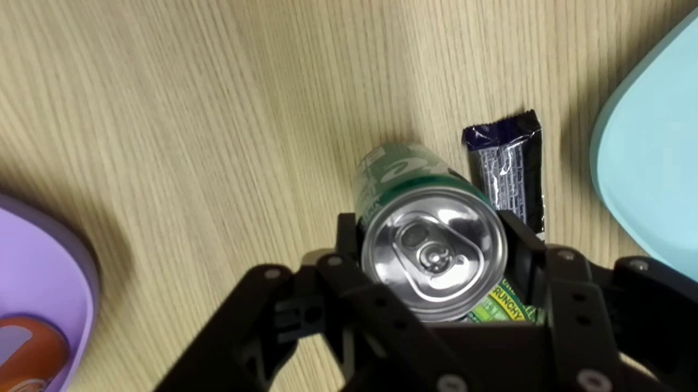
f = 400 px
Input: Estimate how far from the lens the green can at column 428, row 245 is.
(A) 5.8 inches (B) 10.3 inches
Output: A
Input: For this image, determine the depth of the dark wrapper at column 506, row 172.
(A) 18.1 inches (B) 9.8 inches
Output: B
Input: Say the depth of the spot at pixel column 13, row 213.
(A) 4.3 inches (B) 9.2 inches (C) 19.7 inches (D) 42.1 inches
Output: B
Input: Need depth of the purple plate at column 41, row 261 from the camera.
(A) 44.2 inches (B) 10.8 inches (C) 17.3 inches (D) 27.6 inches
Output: B
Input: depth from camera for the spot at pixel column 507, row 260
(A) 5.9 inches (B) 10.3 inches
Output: A
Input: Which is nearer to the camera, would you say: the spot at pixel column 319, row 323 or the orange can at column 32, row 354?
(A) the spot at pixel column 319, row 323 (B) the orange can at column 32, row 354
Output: A
